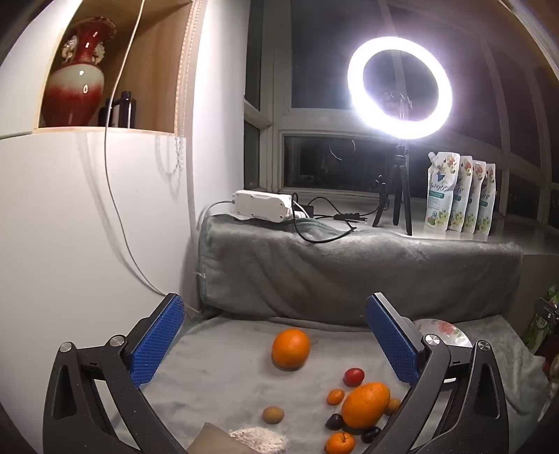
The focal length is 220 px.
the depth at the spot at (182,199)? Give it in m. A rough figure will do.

0.40 meters.

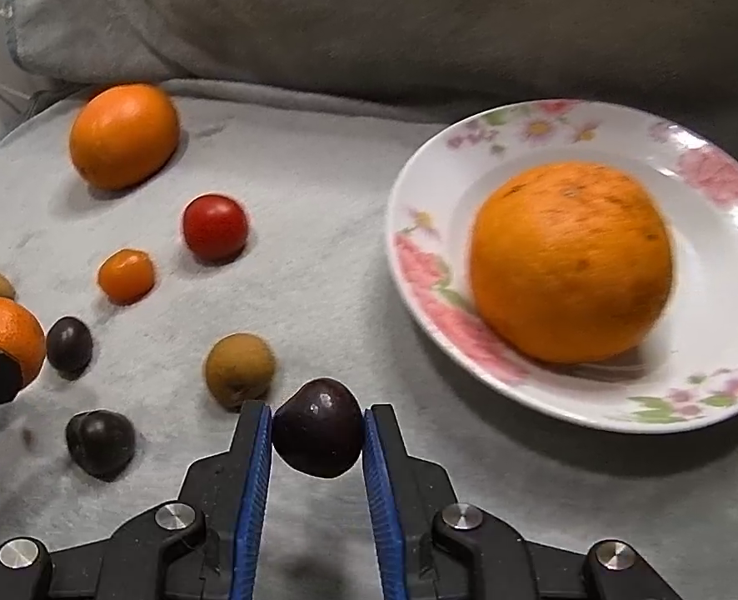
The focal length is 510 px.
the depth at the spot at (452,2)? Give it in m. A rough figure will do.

0.23 meters.

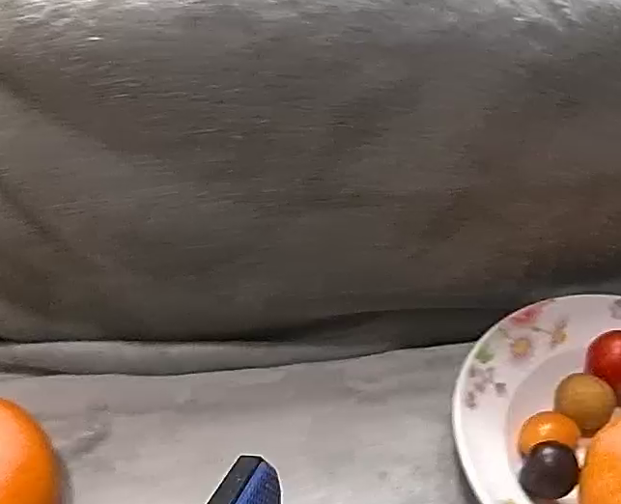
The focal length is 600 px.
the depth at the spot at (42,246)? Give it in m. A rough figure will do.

0.25 meters.

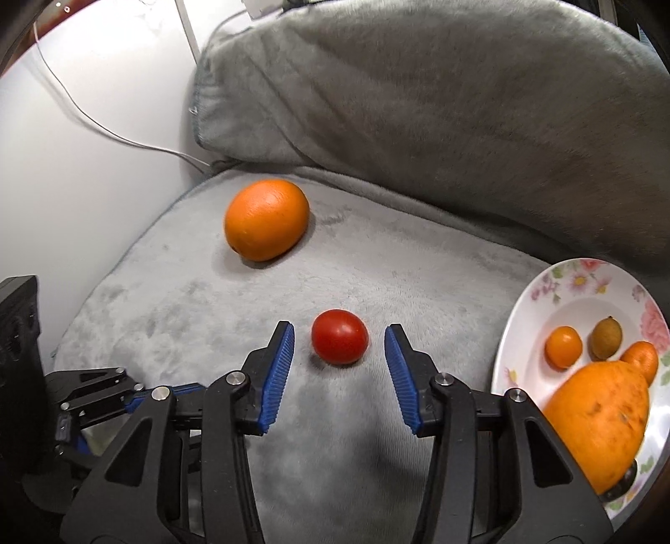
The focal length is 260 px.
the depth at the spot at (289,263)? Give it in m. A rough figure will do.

0.21 meters.

